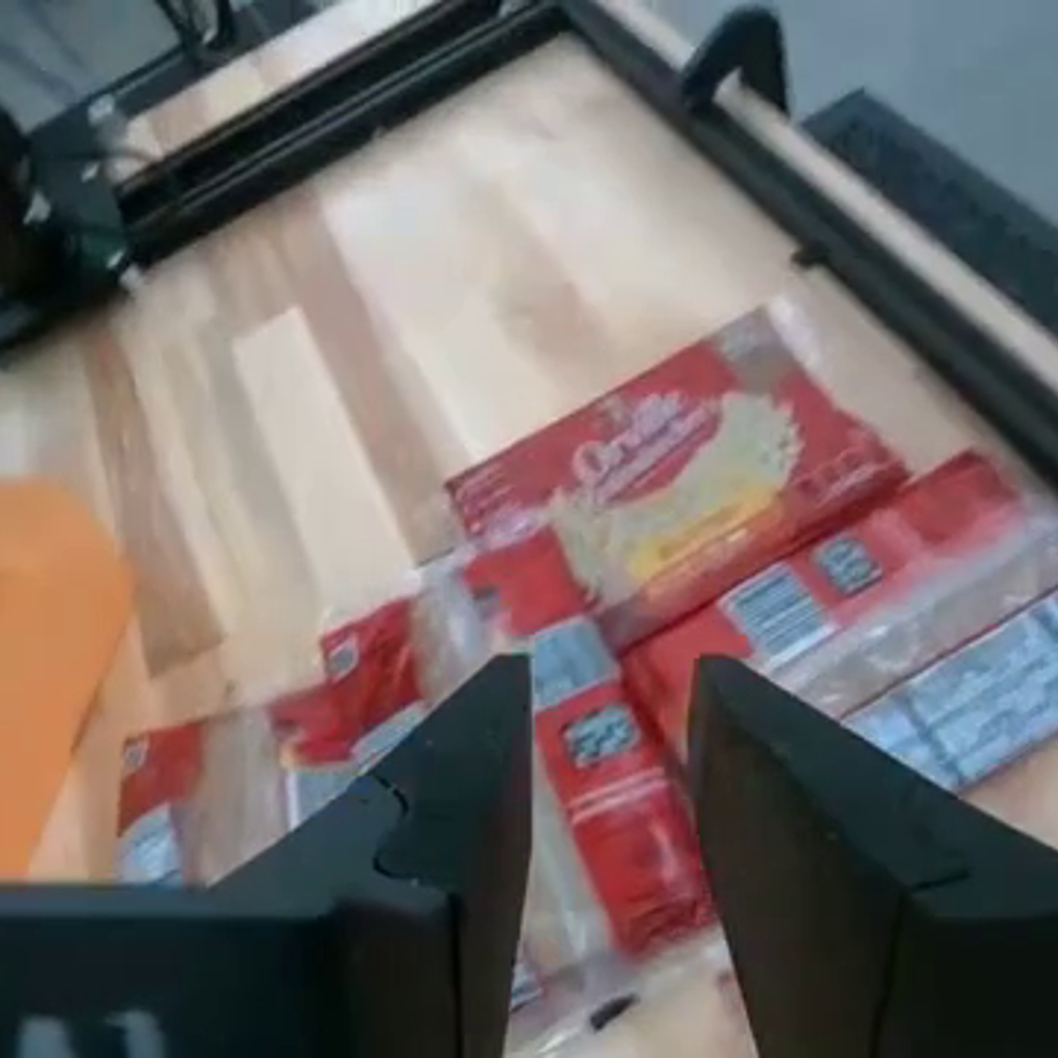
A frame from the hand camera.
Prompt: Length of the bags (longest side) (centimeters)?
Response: It's 15.5 cm long.

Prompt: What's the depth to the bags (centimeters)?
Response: Around 37.1 cm.

